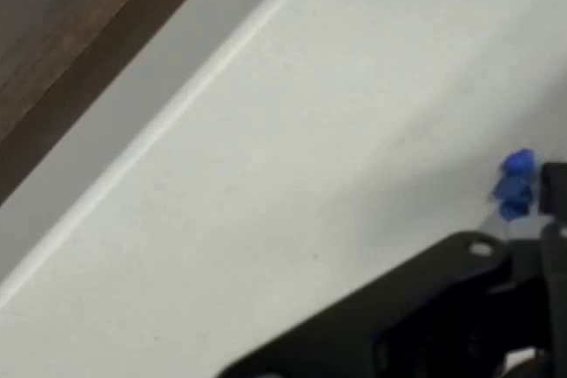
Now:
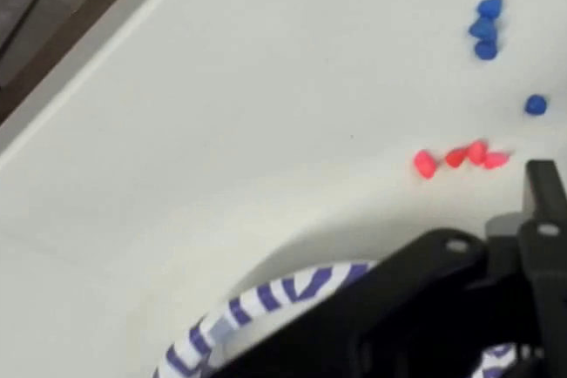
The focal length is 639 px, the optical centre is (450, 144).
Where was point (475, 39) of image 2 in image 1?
[499, 200]
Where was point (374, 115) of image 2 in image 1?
hidden
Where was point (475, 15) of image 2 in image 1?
[499, 174]
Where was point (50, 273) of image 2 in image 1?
out of view
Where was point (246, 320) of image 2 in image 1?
out of view
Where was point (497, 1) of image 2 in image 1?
[525, 154]
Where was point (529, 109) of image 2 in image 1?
hidden
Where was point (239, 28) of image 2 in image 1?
[190, 241]
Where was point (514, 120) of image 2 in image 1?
hidden
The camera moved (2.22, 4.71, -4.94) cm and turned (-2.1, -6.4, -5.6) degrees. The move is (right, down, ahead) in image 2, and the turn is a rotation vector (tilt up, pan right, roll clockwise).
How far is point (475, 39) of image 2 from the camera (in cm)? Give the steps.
In image 1: (499, 200)
Lens distortion: small
Corrected for the turn = (499, 200) rotated by (2.1, 6.4, 5.6) degrees = (567, 185)
Shift in y = 185 - 39 = 146 px
Pixels from centre = 185 - 144 = 41 px
Depth = (focal length * move down - pixels from centre * move ahead) / shift = (639 * 4.71 - 41 * (-4.94)) / 146 = (3009.69 - (-202.54)) / 146 = 3212.23 / 146 = 22.0 cm
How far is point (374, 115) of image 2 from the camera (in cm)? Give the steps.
In image 1: hidden, so can't triangulate
Depth by eye: about 22.8 cm
